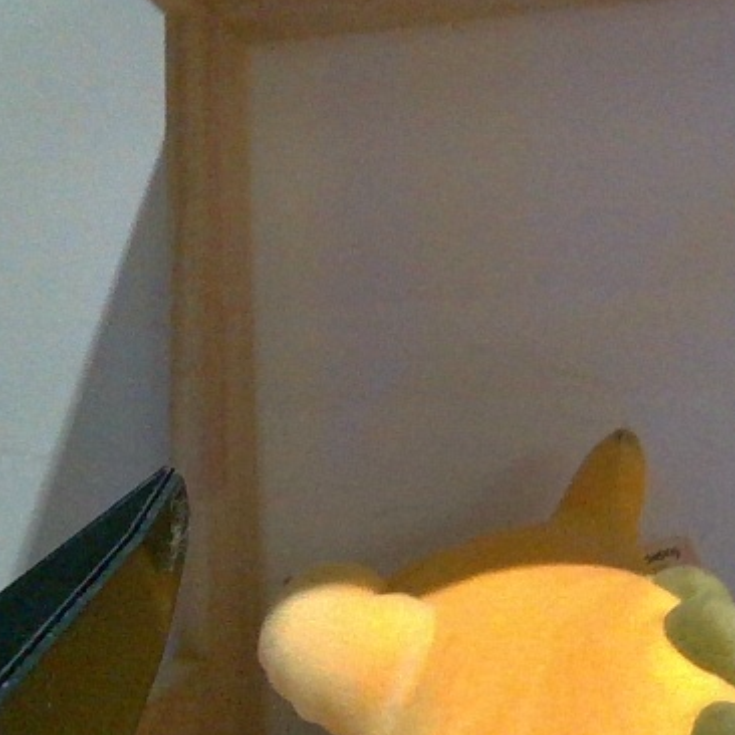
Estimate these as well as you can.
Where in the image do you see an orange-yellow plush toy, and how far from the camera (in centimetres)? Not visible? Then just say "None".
column 505, row 683, 20 centimetres

